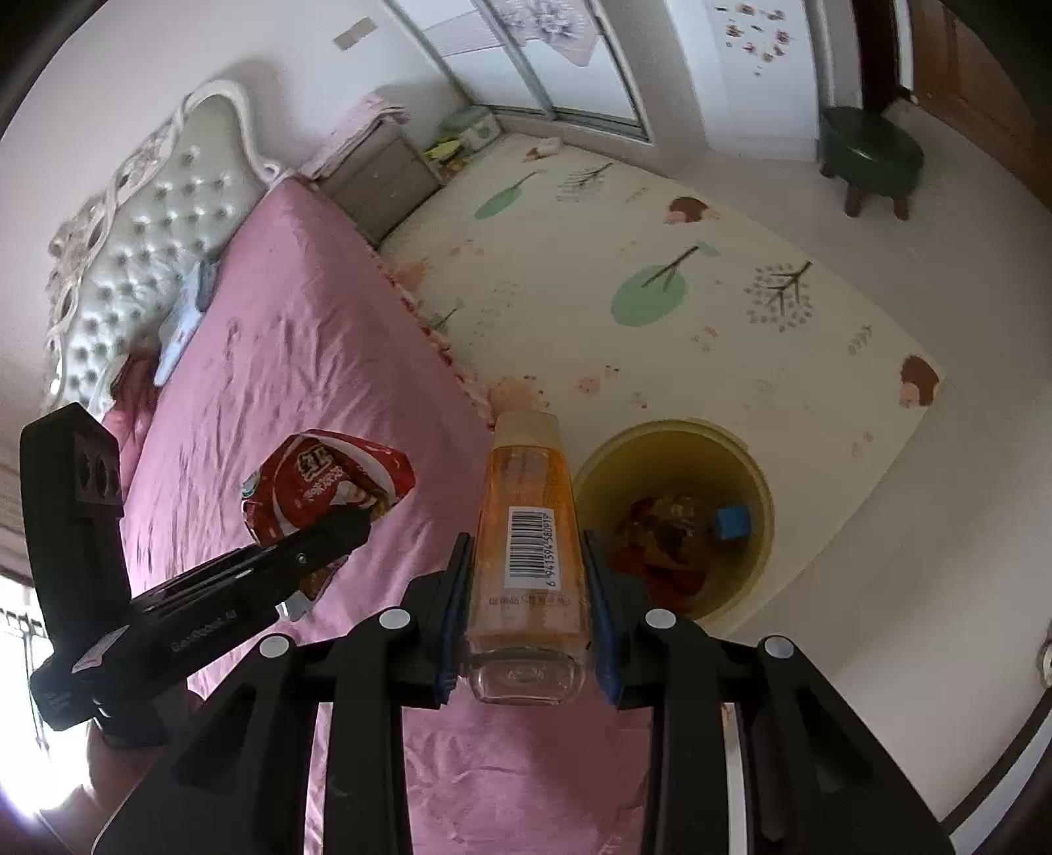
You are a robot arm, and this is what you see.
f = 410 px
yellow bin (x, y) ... (743, 454)
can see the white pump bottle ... No
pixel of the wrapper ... (329, 481)
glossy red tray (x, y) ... Glossy red tray not visible
